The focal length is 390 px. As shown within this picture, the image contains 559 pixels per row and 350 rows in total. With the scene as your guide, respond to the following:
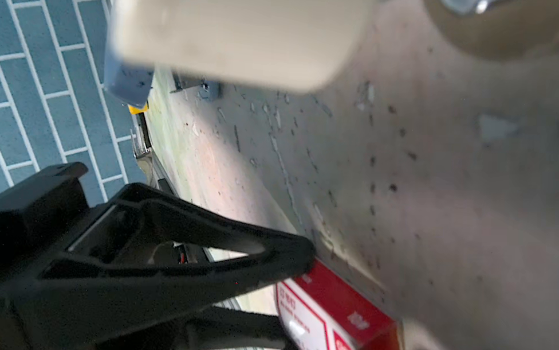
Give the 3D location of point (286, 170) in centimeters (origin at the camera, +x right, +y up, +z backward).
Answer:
(0.3, 0.1, -13.6)

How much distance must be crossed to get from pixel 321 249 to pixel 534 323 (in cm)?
7.2

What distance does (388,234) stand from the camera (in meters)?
0.090

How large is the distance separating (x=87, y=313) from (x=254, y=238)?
5.0cm

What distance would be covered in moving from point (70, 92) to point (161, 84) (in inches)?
15.22

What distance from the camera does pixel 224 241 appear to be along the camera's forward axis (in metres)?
0.133

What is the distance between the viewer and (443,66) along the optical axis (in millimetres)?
63

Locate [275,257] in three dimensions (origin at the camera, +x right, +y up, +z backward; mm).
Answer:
(-1, -24, -119)

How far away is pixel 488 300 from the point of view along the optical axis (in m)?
0.068

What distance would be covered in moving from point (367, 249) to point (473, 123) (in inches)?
1.94

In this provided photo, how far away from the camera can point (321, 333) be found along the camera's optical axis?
4.33 inches

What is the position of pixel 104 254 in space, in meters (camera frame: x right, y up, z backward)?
(-0.053, -0.023, -0.121)

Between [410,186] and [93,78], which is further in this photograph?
[93,78]

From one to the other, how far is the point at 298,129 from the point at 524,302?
0.073 meters

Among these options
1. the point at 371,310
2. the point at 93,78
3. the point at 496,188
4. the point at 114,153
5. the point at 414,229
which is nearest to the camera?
the point at 496,188

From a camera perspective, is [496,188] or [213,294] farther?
[213,294]

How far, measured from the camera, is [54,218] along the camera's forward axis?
0.130 metres

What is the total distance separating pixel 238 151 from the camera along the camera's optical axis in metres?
0.184

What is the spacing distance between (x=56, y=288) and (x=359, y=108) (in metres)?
0.085

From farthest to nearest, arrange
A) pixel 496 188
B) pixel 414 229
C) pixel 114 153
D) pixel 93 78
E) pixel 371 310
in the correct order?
1. pixel 114 153
2. pixel 93 78
3. pixel 371 310
4. pixel 414 229
5. pixel 496 188

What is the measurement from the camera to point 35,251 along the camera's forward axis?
4.66 inches

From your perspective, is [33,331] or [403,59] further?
[33,331]

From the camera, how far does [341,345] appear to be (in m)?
0.100
